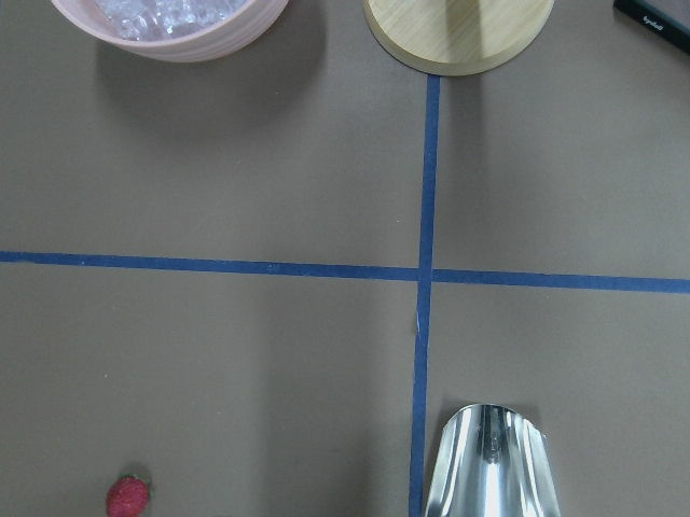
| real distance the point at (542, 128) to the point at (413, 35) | 12 centimeters |
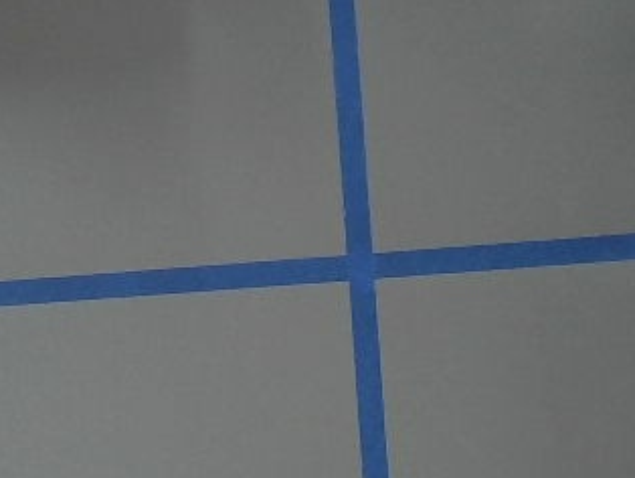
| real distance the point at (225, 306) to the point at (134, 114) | 8 centimeters |
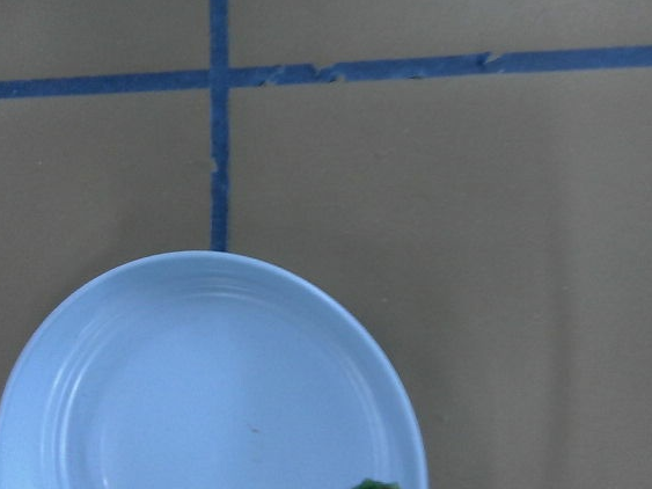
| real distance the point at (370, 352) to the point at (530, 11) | 17 centimeters |
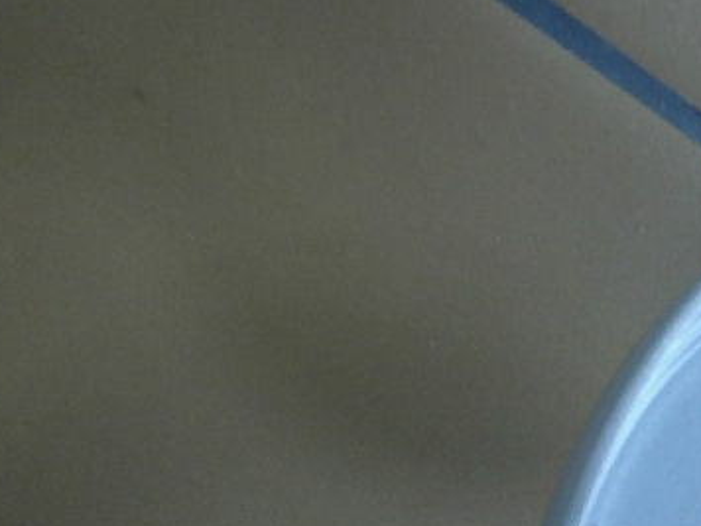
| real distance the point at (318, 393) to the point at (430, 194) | 7 centimeters |
